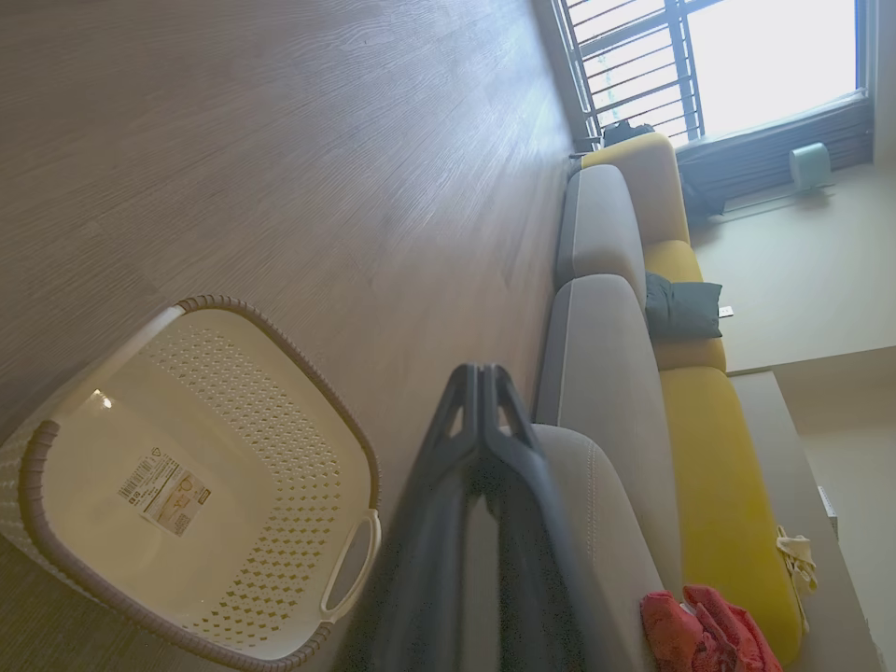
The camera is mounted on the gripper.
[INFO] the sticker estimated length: 0.07 meters
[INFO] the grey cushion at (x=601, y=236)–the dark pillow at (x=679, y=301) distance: 0.51 meters
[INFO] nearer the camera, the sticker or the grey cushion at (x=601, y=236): the sticker
